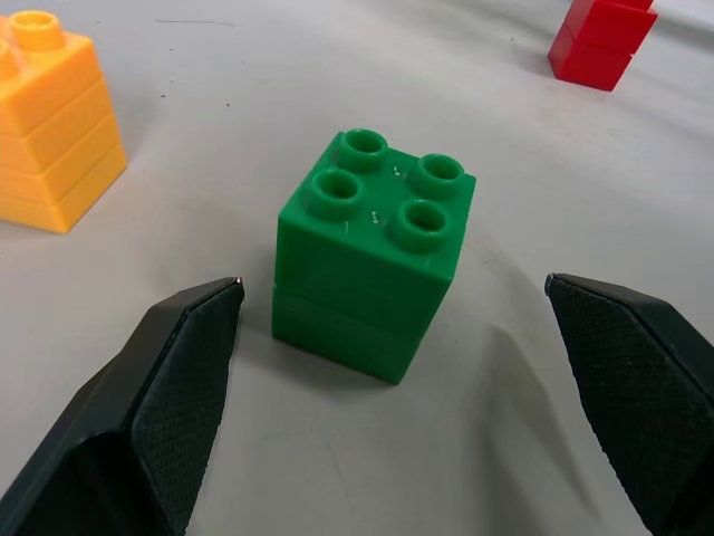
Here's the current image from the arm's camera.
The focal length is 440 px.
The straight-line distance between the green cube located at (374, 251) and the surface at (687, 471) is 2.1 inches.
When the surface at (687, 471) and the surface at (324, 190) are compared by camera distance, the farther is the surface at (324, 190).
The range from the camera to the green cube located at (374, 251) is 3.0 inches.
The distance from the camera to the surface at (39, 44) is 3.9 inches.
